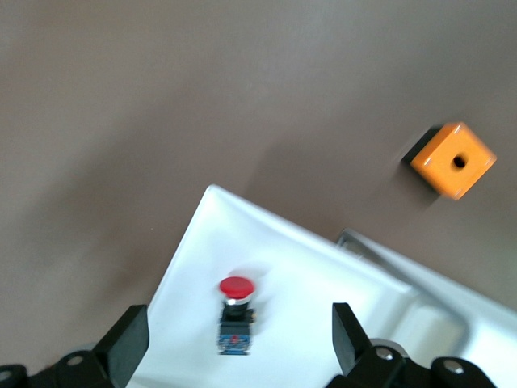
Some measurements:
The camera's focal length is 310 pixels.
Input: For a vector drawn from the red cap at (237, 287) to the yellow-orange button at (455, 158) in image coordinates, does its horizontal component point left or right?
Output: right
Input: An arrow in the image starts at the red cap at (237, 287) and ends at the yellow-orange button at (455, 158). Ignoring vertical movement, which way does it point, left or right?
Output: right
